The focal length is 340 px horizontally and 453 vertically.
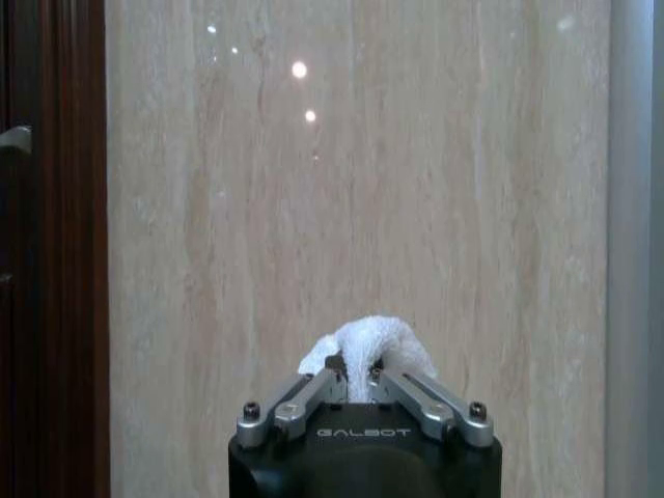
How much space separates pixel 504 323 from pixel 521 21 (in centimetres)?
21.6

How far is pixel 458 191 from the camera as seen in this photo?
0.316 metres

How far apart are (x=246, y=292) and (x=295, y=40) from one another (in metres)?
0.184

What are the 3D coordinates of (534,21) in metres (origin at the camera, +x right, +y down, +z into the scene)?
(0.189, -0.168, 0.317)

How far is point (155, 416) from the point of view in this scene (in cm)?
31.5

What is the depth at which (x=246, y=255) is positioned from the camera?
31.6 cm

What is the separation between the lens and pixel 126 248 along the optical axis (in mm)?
315

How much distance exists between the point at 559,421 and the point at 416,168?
225 mm

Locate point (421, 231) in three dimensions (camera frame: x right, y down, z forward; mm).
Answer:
(80, -17, 316)

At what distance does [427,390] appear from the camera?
0.148 m

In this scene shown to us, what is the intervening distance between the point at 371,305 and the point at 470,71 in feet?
0.627

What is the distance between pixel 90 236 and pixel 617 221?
48.6 cm

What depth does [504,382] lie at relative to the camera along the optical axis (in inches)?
12.42

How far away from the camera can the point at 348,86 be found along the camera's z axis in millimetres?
316

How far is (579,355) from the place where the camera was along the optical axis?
31.6 centimetres

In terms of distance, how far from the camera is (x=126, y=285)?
315mm

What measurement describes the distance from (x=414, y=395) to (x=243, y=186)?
0.761 ft

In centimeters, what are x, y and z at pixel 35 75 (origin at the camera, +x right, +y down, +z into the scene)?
(-27.7, -12.5, 30.6)
